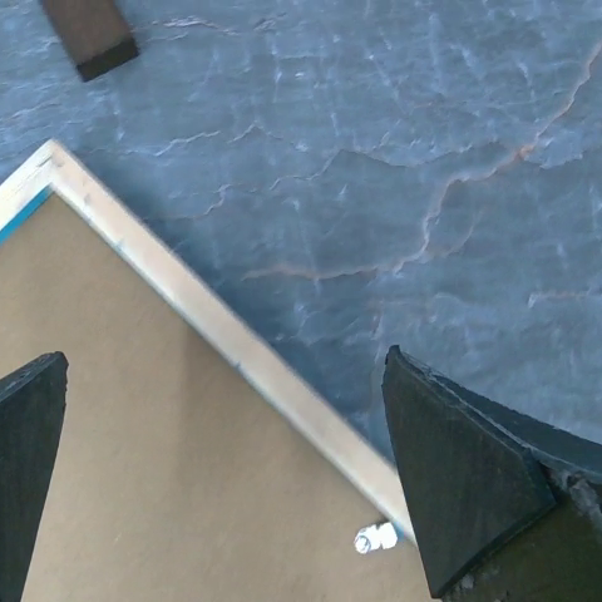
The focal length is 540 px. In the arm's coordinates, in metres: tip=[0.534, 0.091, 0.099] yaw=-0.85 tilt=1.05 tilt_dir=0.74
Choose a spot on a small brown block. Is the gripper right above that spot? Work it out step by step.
Small brown block: pixel (90, 35)
Where the gripper would land: (230, 374)
Offset right in the picture ≈ -0.064 m
Offset up in the picture ≈ 0.150 m
Picture right, in the arm's axes = (cos(yaw), sin(yaw)) = (cos(-0.85), sin(-0.85)) = (0.660, -0.751)
Picture up, in the arm's axes = (-sin(yaw), cos(yaw)) = (0.751, 0.660)
Move = offset right × picture right + offset up × picture up = -0.064 × (0.660, -0.751) + 0.150 × (0.751, 0.660) = (0.070, 0.147) m
Target = tip + move = (0.534, 0.091) + (0.070, 0.147) = (0.604, 0.238) m
Length of the move = √(0.070² + 0.147²) = 0.163 m
Lined up (within 0.02 m)? 0.163 ≥ 0.02, so no
